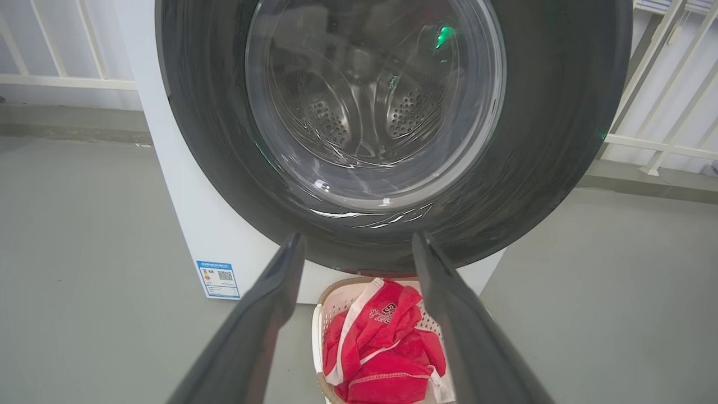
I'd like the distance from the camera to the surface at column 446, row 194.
0.388 meters

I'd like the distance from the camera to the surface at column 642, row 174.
1.178 meters

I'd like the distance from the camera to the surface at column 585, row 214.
1.006 meters

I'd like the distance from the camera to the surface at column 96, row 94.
1.091 meters

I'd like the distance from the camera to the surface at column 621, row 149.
1.262 meters

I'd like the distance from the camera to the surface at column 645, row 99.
1.099 meters

